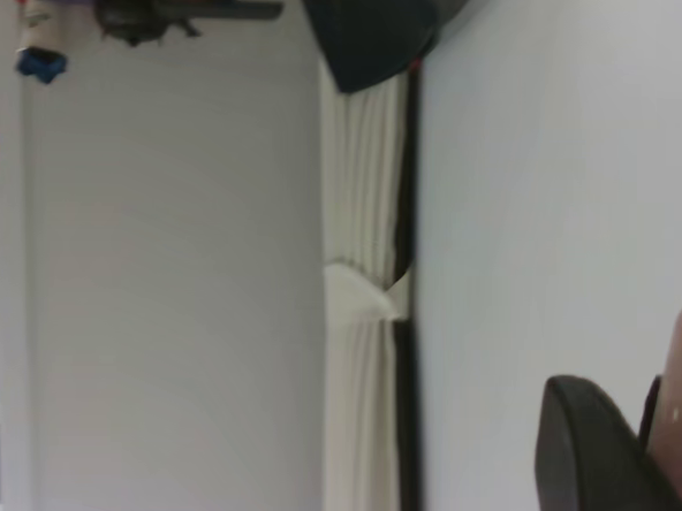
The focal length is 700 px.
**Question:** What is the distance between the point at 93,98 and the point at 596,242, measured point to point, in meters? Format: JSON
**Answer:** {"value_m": 1.121}

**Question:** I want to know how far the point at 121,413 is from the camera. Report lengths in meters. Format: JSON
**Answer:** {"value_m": 1.471}

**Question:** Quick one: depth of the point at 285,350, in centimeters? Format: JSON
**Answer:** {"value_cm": 154.4}

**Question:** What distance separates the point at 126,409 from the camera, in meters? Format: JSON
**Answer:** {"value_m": 1.473}

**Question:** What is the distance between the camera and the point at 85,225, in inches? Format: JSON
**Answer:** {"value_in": 57.2}

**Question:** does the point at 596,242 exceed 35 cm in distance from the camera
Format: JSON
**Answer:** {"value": true}

